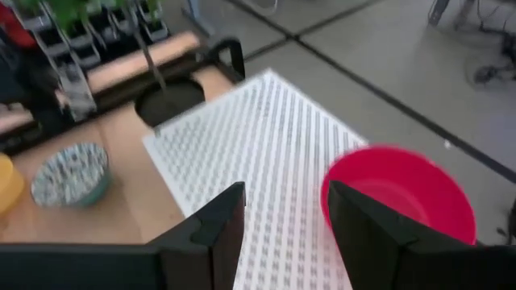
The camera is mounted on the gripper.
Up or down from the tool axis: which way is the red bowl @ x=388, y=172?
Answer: In the tool frame, pointing straight at the red bowl @ x=388, y=172 requires the gripper to move down.
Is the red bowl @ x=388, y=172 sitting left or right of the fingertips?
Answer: With respect to the fingers, the red bowl @ x=388, y=172 is located on the right.
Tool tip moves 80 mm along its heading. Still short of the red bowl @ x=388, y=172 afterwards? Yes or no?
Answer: Yes
